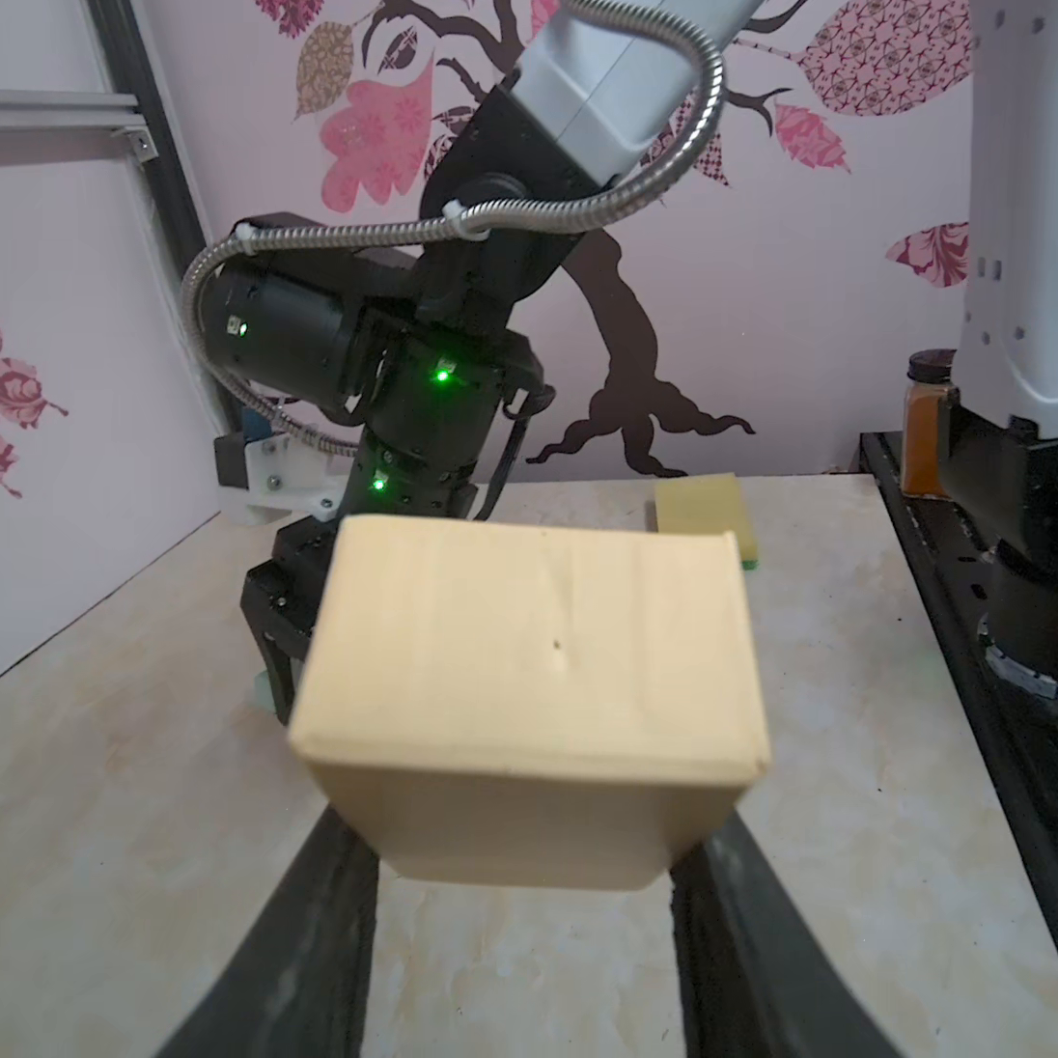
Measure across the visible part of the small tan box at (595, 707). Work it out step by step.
Physical span ≈ 4.8 cm
Opposite edges: (299, 692), (763, 717)
Span in the image = sqrt((763 - 299)^2 + (717 - 692)^2) = 465 px
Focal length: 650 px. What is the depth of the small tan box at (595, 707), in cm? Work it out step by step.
Distance from the camera = focal length * physical span / span in the image = 650 * 4.8 / 465 = 6.7 cm
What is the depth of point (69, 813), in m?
0.397
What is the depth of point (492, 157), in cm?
24.3
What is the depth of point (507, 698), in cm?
6.7
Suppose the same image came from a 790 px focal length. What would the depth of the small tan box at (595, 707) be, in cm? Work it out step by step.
Distance from the camera = focal length * physical span / span in the image = 790 * 4.8 / 465 = 8.2 cm
